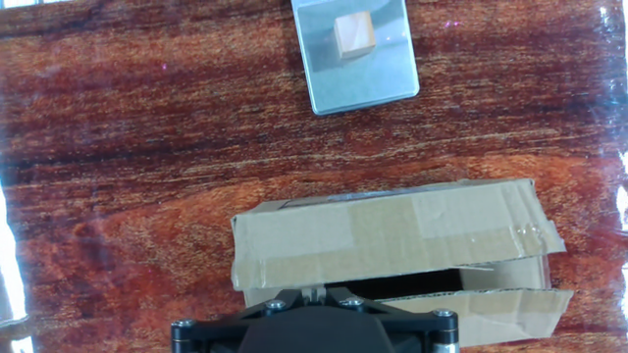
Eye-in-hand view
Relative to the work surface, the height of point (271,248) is 0.158 metres.
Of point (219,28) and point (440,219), point (219,28) is lower.
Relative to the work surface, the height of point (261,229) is 0.148 metres.
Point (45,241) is 0.000 metres above the work surface.
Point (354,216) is 0.149 metres above the work surface.
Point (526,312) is 0.167 metres above the work surface.
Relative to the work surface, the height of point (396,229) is 0.156 metres.
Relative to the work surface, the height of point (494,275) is 0.150 metres.
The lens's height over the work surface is 0.450 metres.
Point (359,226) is 0.153 metres above the work surface.
